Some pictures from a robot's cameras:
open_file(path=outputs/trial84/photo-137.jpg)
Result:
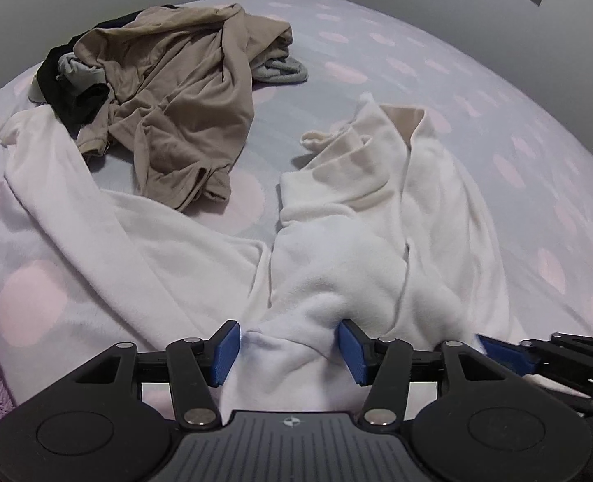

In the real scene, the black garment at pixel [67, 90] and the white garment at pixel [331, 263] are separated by 37.4 cm, point to point.
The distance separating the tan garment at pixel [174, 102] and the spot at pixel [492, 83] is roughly 97.4 cm.
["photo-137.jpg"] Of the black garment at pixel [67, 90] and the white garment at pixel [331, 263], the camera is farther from the black garment.
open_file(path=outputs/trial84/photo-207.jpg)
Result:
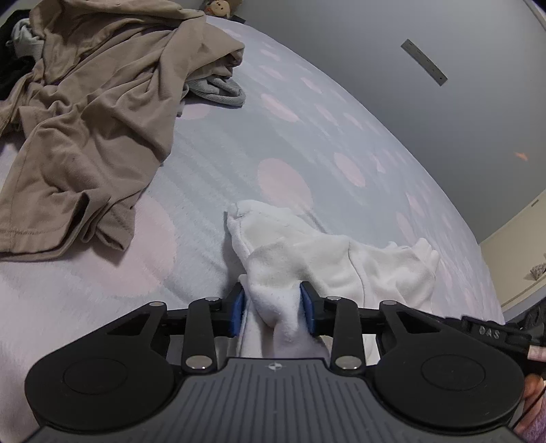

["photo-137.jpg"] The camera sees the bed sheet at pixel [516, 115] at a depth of 62.1 cm.
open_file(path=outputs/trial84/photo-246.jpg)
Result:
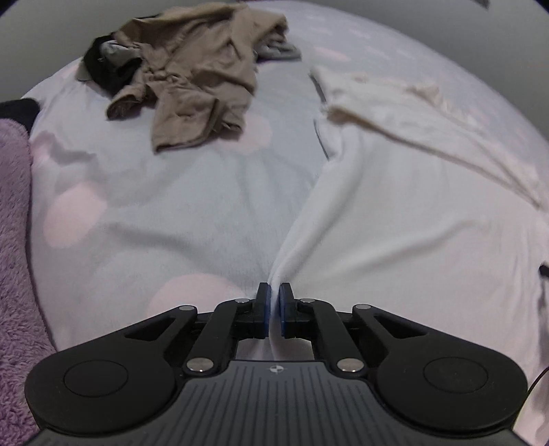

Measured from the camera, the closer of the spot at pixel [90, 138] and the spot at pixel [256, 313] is the spot at pixel [256, 313].
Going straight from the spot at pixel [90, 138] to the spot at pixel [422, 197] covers 36.5 cm.
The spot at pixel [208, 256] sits 17.5 cm from the camera.
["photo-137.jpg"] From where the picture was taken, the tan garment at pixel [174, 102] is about 25.3 cm away.
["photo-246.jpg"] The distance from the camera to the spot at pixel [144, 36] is 26.3 cm.
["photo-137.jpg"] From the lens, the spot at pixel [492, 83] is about 74.7 cm away.
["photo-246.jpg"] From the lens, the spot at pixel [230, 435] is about 3.8 cm away.
